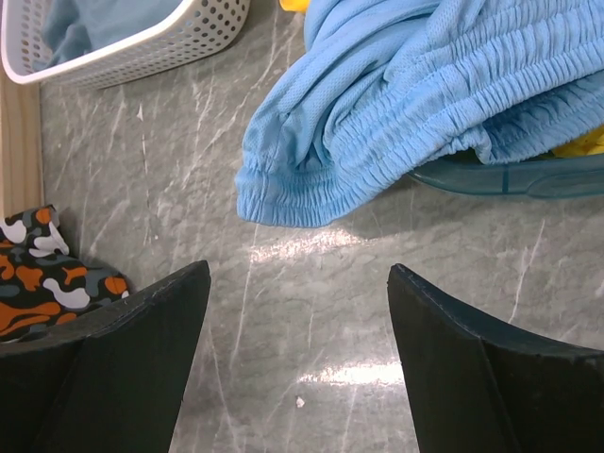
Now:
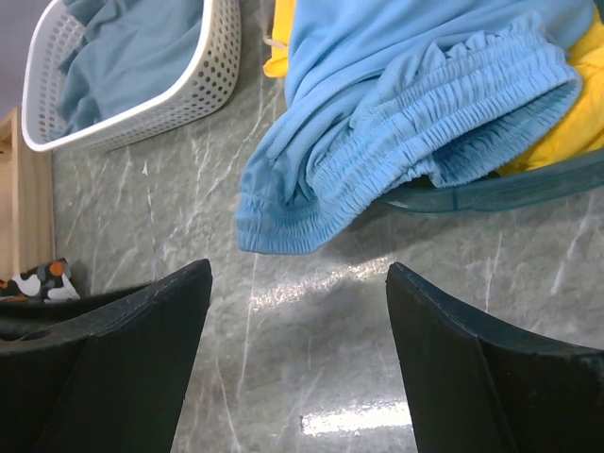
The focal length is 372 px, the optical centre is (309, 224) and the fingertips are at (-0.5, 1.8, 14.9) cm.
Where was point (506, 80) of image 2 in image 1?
[595, 29]
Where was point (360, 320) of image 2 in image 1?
[368, 302]
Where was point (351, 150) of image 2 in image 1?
[383, 109]
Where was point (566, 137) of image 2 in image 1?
out of view
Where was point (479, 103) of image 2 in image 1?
[555, 59]
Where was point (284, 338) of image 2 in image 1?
[284, 312]
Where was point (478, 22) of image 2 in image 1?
out of view
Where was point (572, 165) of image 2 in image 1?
out of view
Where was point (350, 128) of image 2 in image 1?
[384, 81]
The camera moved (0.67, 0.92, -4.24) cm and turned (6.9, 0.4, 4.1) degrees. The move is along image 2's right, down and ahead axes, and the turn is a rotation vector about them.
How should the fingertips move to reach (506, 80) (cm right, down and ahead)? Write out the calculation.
Same point in image 1: (595, 29)
Lens distortion: small
Corrected for the turn = (595, 29) rotated by (-6.9, -0.4, -4.1) degrees = (563, 66)
Disparity in x = 563 - 506 = 57 px
Pixels from centre = 563 - 309 = 254 px
Depth = (focal length * move right - pixels from centre * move ahead) / disparity = (372 * 0.67 - 254 * (-4.24)) / 57 = (249.24 - (-1076.96)) / 57 = 1326.2 / 57 = 23.3 cm
Right of the camera ≈ 12.5 cm
Down from the camera ≈ -9.2 cm
From the fingertips = (right, down, depth) - fingertips = (12.5, -9.2, 23.3) - (-0.5, 1.8, 14.9) = (13.0, -11.0, 8.4) cm
Would the fingertips close on that exact spot? no
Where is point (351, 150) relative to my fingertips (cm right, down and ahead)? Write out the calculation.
Same point in image 1: (383, 109)
Lens distortion: small
Corrected for the turn = (383, 109) rotated by (-6.9, -0.4, -4.1) degrees = (372, 152)
Disparity in x = 372 - 351 = 21 px
Pixels from centre = 372 - 309 = 63 px
Depth = (focal length * move right - pixels from centre * move ahead) / disparity = (372 * 0.67 - 63 * (-4.24)) / 21 = (249.24 - (-267.12)) / 21 = 516.36 / 21 = 24.6 cm
Right of the camera = (x - centre x) * depth / focal length = (351 - 309) * 24.6 / 372 = 2.8 cm
Down from the camera = (y - centre y) * depth / focal length = (150 - 224) * 24.6 / 372 = -4.9 cm
From the fingertips = (right, down, depth) - fingertips = (2.8, -4.9, 24.6) - (-0.5, 1.8, 14.9) = (3.3, -6.7, 9.7) cm
Would the fingertips close on that exact spot? no
